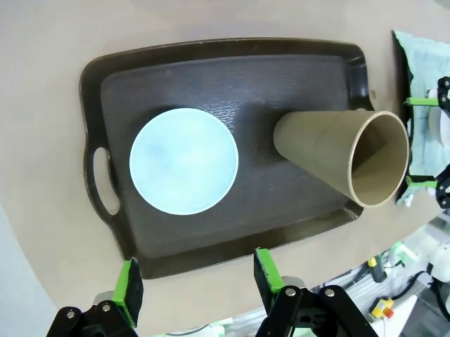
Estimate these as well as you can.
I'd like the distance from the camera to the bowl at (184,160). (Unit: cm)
26.9 centimetres
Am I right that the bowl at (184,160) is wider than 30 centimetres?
no
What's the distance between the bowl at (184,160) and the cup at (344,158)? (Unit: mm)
160 millimetres
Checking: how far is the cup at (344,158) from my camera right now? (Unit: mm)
184 millimetres
